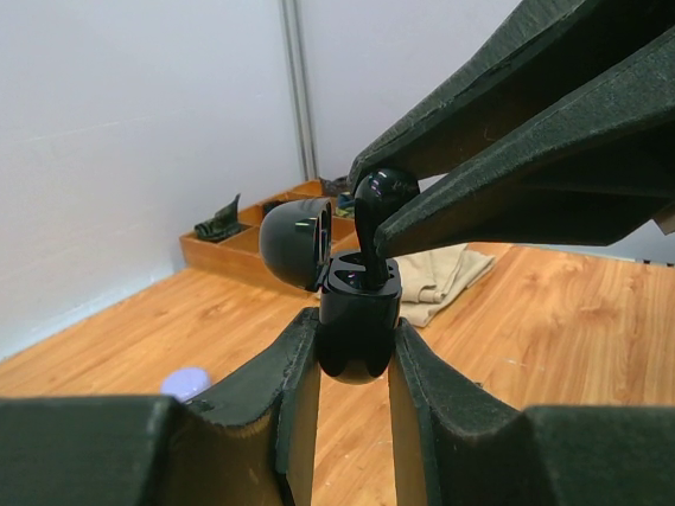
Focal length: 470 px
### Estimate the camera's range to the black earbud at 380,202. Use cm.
~11.2 centimeters

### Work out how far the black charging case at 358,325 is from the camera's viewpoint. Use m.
~0.113 meters

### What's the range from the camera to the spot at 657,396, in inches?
~15.6 inches

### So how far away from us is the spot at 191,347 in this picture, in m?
~0.552 meters

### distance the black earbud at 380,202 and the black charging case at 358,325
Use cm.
~3.0 centimeters

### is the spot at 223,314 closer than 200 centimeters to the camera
yes

